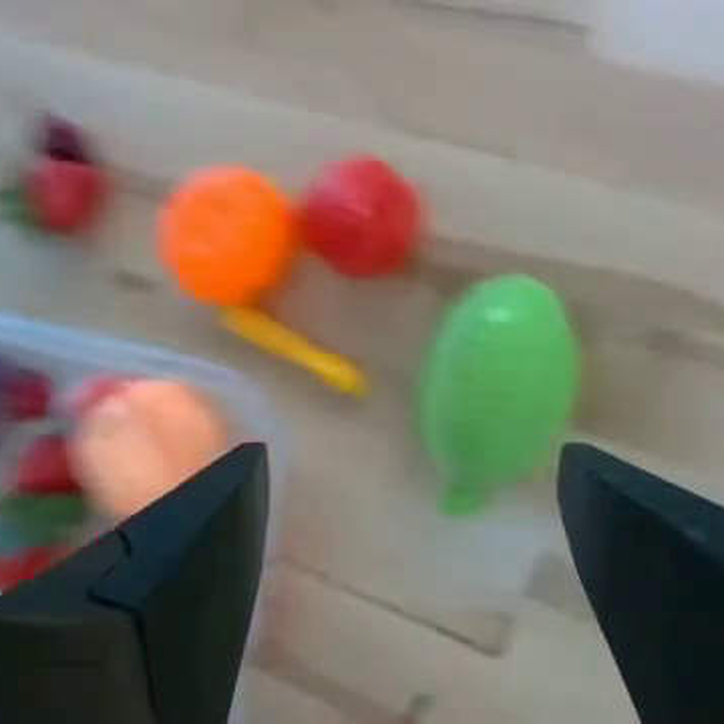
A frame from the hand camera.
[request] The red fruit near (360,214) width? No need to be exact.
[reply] 4 centimeters
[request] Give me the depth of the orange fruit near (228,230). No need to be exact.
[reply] 23 centimeters
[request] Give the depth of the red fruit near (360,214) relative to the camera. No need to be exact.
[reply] 22 centimeters
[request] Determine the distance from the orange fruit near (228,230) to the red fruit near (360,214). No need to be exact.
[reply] 5 centimeters
